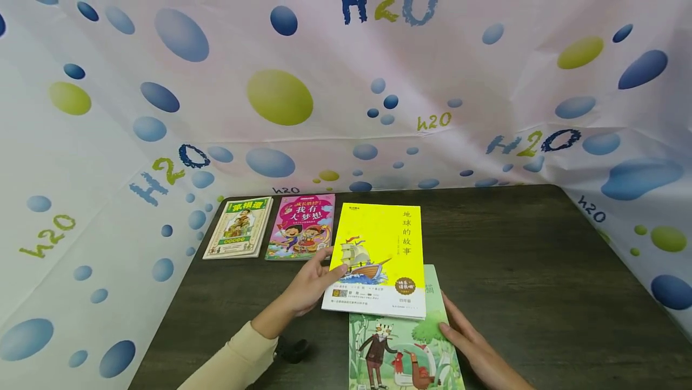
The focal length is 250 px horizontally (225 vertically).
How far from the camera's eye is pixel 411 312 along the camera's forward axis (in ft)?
1.29

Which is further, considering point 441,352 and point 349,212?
point 349,212

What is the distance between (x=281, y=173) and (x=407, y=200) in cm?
37.1

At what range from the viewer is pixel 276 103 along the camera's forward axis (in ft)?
1.61

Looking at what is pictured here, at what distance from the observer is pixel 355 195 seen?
74.6cm

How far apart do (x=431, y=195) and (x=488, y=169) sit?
0.545 feet

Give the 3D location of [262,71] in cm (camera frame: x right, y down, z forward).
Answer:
(-14.9, -23.9, 44.8)

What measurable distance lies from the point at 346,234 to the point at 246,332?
240 mm

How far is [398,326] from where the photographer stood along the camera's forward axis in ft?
1.40

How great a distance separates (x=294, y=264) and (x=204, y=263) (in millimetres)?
230

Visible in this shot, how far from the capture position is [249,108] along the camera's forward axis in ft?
1.67

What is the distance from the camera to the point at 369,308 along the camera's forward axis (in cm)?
40.7

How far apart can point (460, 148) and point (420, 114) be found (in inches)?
6.18

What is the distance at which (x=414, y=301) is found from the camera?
0.40 meters

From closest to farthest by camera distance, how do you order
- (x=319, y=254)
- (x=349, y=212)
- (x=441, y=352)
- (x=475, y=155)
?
1. (x=441, y=352)
2. (x=319, y=254)
3. (x=349, y=212)
4. (x=475, y=155)

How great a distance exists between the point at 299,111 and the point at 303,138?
80mm

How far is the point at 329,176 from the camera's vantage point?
2.312 ft

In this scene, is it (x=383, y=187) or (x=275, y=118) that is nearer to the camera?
(x=275, y=118)

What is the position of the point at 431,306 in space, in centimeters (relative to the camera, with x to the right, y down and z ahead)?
(14.7, 21.5, 44.2)

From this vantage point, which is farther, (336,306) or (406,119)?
(406,119)

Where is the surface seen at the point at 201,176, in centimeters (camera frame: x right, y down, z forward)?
(-39.6, -5.6, 69.1)

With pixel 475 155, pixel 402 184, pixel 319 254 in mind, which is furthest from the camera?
pixel 402 184

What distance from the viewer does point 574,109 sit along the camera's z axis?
1.662ft
